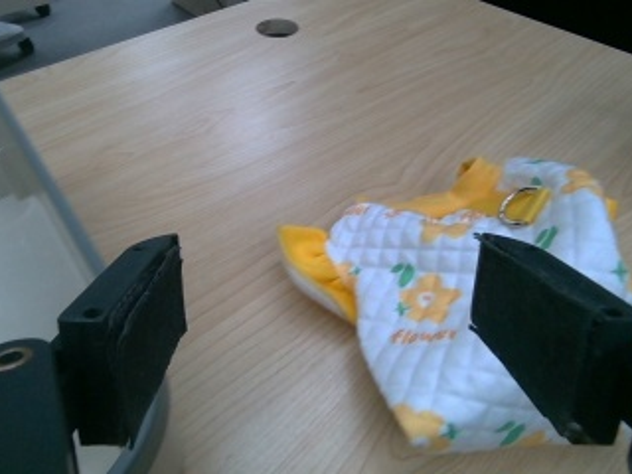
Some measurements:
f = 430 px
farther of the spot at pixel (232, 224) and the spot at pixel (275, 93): The spot at pixel (275, 93).
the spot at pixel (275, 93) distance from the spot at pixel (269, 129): 2 inches.
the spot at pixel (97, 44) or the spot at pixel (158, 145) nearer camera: The spot at pixel (158, 145).
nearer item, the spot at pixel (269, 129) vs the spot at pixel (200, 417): The spot at pixel (200, 417).
